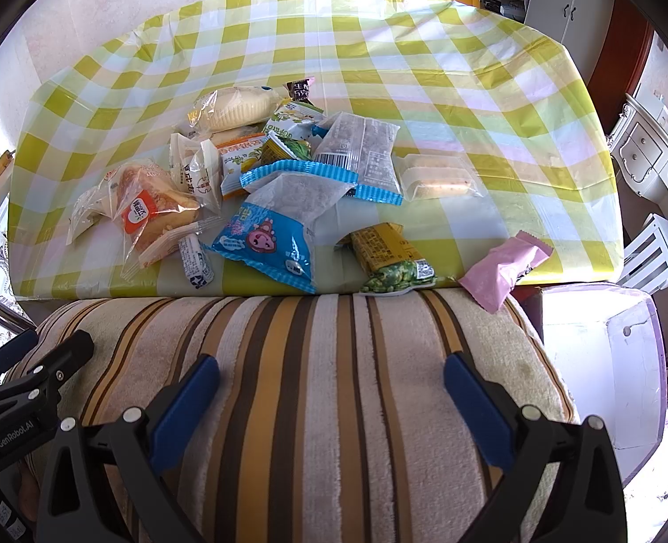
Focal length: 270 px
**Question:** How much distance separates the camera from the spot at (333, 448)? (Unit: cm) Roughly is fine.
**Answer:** 8 centimetres

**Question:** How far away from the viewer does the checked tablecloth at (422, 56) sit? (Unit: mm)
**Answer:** 347 millimetres

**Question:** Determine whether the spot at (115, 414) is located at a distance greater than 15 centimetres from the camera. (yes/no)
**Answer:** No

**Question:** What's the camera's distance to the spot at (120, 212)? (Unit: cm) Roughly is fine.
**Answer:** 14 centimetres

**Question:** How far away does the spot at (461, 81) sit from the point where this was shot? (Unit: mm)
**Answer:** 321 millimetres

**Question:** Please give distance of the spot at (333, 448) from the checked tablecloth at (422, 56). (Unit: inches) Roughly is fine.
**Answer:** 21 inches

